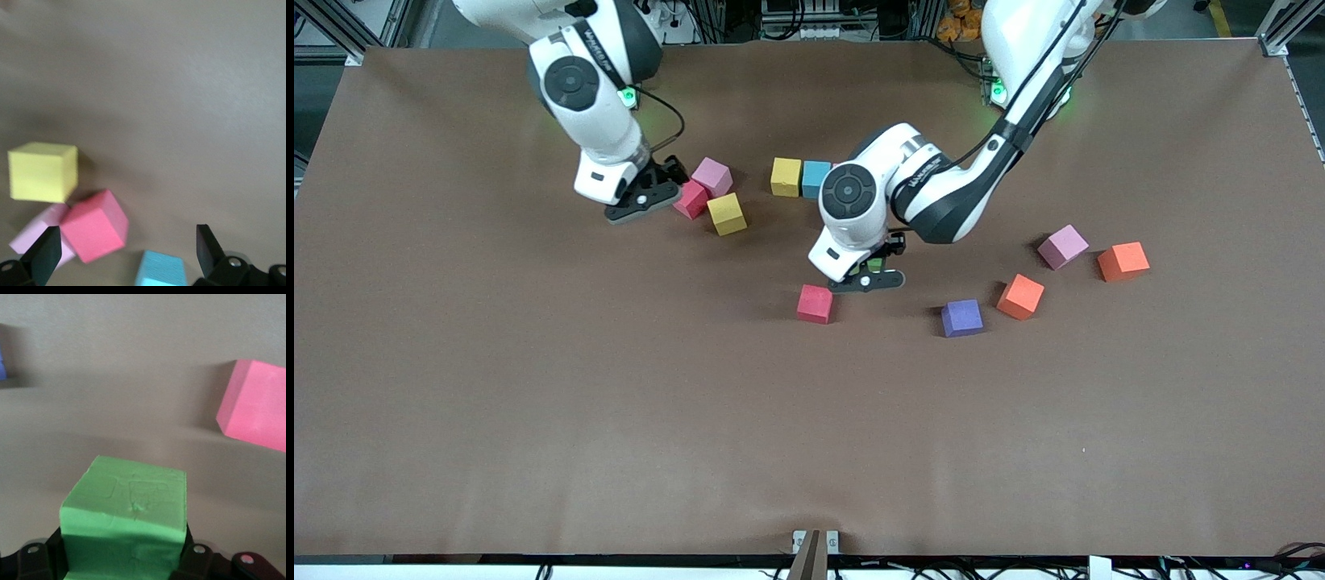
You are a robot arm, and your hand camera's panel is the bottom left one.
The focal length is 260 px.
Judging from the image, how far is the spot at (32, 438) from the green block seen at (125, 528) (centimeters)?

roughly 22.0 cm

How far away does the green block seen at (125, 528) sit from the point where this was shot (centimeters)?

The green block seen at (125, 528) sits about 11.6 cm away.

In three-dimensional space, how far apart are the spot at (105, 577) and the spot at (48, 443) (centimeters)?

Estimated: 20.1 cm.

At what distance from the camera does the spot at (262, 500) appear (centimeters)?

About 27.2 cm.

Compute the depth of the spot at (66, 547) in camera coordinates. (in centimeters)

That's 12.7 cm.

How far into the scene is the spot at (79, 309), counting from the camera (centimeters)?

24.3 cm.

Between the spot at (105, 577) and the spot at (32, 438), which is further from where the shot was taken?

That's the spot at (32, 438).

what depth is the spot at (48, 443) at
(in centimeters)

The depth is 29.4 cm.

